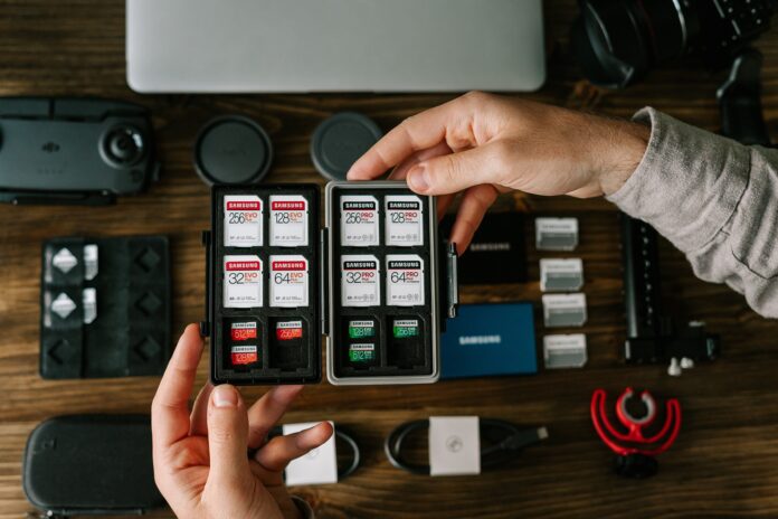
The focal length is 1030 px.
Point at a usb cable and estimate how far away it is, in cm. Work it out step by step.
Position in the image: (491, 436)
Edges: (383, 449), (548, 436)
Size in the image = √((548 - 383)² + (449 - 436)²) = 166 px
Real size ≈ 12.2 cm
Distance from the camera = focal length × real size / size in the image = 1030 × 12.2 / 166 = 75.7 cm
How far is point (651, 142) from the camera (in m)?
0.664
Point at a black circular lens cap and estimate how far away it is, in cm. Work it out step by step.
Position in the image: (233, 151)
Edges: (195, 151), (272, 150)
Size in the image = √((272 - 195)² + (151 - 150)²) = 77 px
Real size ≈ 5.8 cm
Distance from the camera = focal length × real size / size in the image = 1030 × 5.8 / 77 = 77.6 cm
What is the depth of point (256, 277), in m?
0.664
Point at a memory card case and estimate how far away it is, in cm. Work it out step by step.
Position in the image: (326, 302)
Edges: (206, 280), (456, 289)
Size in the image = √((456 - 206)² + (289 - 280)²) = 250 px
Real size ≈ 16.2 cm
Distance from the camera = focal length × real size / size in the image = 1030 × 16.2 / 250 = 66.7 cm
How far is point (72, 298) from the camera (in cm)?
75.9
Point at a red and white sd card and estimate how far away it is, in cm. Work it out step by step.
Position in the image: (288, 281)
Edges: (288, 256), (290, 307)
Size in the image = √((290 - 288)² + (307 - 256)²) = 51 px
Real size ≈ 3.2 cm
Distance from the camera = focal length × real size / size in the image = 1030 × 3.2 / 51 = 64.6 cm
